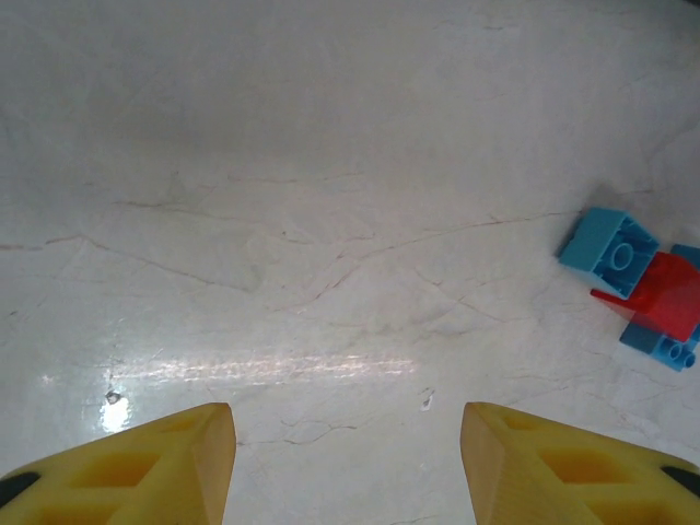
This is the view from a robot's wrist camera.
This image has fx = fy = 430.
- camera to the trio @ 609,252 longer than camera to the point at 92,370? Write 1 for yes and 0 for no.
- 1
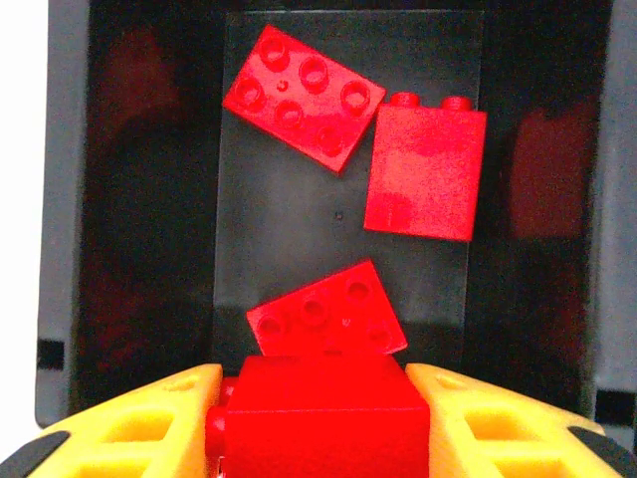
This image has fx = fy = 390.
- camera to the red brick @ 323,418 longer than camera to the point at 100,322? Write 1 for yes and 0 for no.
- 0
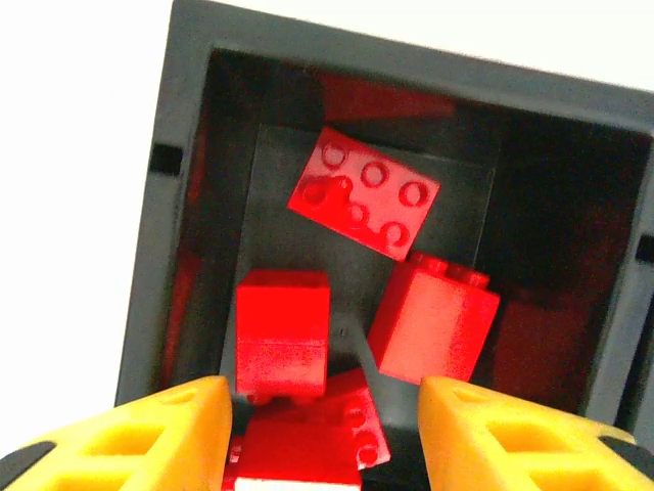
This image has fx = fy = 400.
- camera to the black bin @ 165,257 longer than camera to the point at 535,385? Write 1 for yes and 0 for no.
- 0
